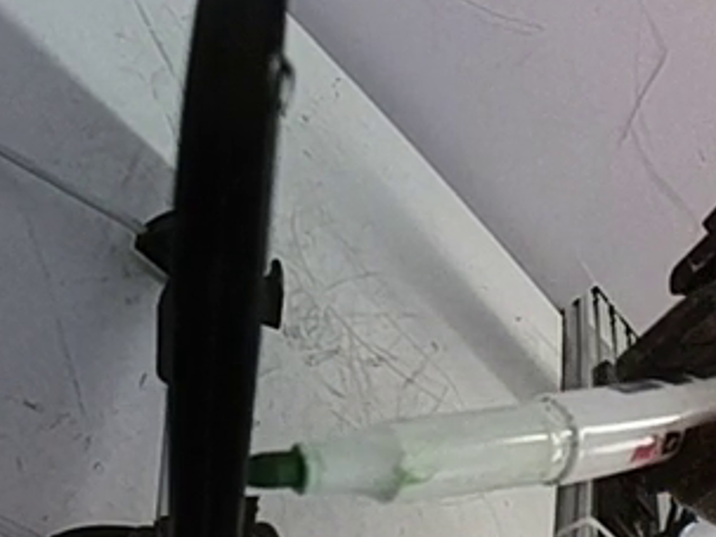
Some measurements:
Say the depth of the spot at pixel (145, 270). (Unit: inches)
approximately 13 inches
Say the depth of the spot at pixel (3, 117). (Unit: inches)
approximately 13 inches
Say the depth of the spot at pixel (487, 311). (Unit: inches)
approximately 24 inches
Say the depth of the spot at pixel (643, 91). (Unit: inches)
approximately 26 inches
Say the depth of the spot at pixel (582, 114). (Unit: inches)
approximately 26 inches
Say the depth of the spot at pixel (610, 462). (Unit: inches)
approximately 4 inches
